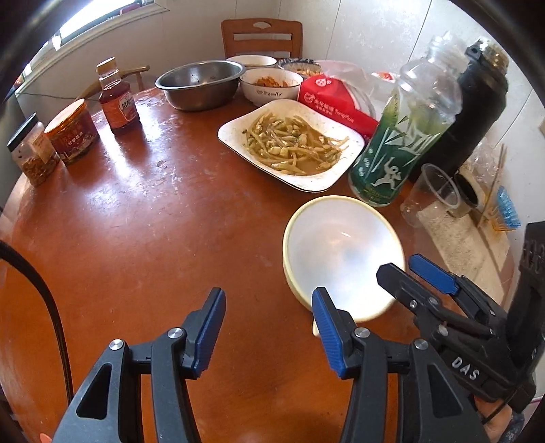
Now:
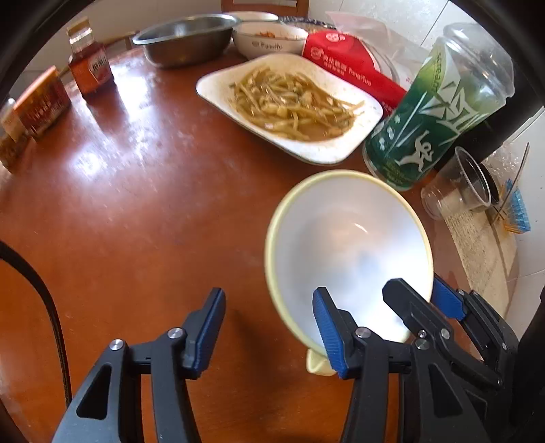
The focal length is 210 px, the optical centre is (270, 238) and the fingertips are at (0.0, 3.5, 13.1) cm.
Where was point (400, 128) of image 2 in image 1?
[373, 158]
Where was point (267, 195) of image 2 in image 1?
[275, 216]
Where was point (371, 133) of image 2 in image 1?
[353, 163]
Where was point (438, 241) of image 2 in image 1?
[418, 244]
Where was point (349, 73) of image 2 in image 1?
[336, 113]
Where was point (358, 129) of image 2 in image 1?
[343, 161]
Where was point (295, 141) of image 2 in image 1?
[294, 176]
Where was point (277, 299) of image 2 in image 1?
[292, 290]
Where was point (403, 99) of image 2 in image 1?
[374, 134]
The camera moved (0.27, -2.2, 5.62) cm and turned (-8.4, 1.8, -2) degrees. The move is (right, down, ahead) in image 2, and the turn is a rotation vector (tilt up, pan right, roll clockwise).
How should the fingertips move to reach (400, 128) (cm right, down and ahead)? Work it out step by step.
Same point in image 1: (373, 158)
Lens distortion: too large to triangulate
Estimated depth ≈ 13.2 cm
Right of the camera ≈ 10.8 cm
Down from the camera ≈ -9.1 cm
From the fingertips = (right, down, depth) − fingertips = (10.8, -9.1, 13.2) − (0.0, 3.5, 13.1) = (10.8, -12.6, 0.1) cm
Between the fingers? no
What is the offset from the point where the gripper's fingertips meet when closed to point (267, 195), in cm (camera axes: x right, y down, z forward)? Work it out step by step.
Same point in image 1: (275, 216)
Lens distortion: too large to triangulate
Estimated depth ≈ 16.4 cm
Right of the camera = (x − centre x) × depth / focal length = (267 − 270) × 16.4 / 210 = -0.2 cm
Down from the camera = (y − centre y) × depth / focal length = (195 − 238) × 16.4 / 210 = -3.4 cm
From the fingertips = (right, down, depth) − fingertips = (-0.2, -3.4, 16.4) − (0.0, 3.5, 13.1) = (-0.2, -6.9, 3.3) cm
Between the fingers? no
